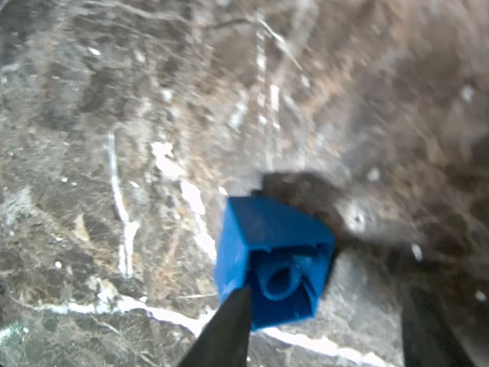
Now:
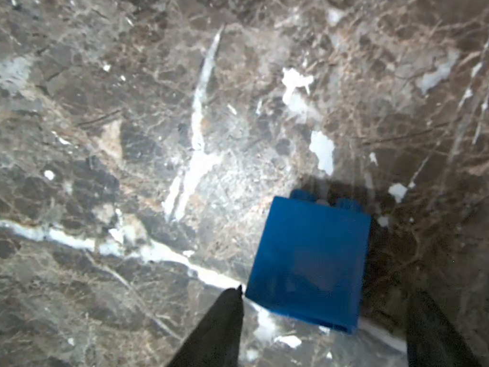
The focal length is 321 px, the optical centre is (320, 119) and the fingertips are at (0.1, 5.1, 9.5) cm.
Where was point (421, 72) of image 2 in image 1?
[229, 115]
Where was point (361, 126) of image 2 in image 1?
[208, 170]
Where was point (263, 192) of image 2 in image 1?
[169, 240]
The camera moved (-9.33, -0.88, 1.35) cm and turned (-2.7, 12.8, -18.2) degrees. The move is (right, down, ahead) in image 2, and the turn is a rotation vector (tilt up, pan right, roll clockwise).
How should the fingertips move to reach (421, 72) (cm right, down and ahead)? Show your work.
Same point in image 1: (229, 115)
Lens distortion: small
Corrected for the turn = (229, 115) rotated by (2.7, -12.8, 18.2) degrees = (155, 56)
Shift in x = 155 - 421 = -266 px
Pixels from centre = 155 - 320 = -165 px
Depth = (focal length * move right - pixels from centre * move ahead) / shift = (321 * (-9.33) - (-165) * 1.35) / (-266) = (-2994.93 - (-222.75)) / (-266) = -2772.18 / (-266) = 10.4 cm
Right of the camera = (x - centre x) * depth / focal length = (421 - 320) * 10.4 / 321 = 3.3 cm
Down from the camera = (y - centre y) * depth / focal length = (72 - 119) * 10.4 / 321 = -1.5 cm
From the fingertips = (right, down, depth) - fingertips = (3.3, -1.5, 10.4) - (0.1, 5.1, 9.5) = (3.2, -6.6, 0.9) cm
Between the fingers? no
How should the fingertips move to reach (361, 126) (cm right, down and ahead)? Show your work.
Same point in image 1: (208, 170)
Lens distortion: small
Corrected for the turn = (208, 170) rotated by (2.7, -12.8, 18.2) degrees = (111, 106)
Shift in x = 111 - 361 = -250 px
Pixels from centre = 111 - 320 = -209 px
Depth = (focal length * move right - pixels from centre * move ahead) / shift = (321 * (-9.33) - (-209) * 1.35) / (-250) = (-2994.93 - (-282.15)) / (-250) = -2712.78 / (-250) = 10.9 cm
Right of the camera = (x - centre x) * depth / focal length = (361 - 320) * 10.9 / 321 = 1.4 cm
Down from the camera = (y - centre y) * depth / focal length = (126 - 119) * 10.9 / 321 = 0.2 cm
From the fingertips = (right, down, depth) - fingertips = (1.4, 0.2, 10.9) - (0.1, 5.1, 9.5) = (1.3, -4.9, 1.4) cm
Between the fingers? no
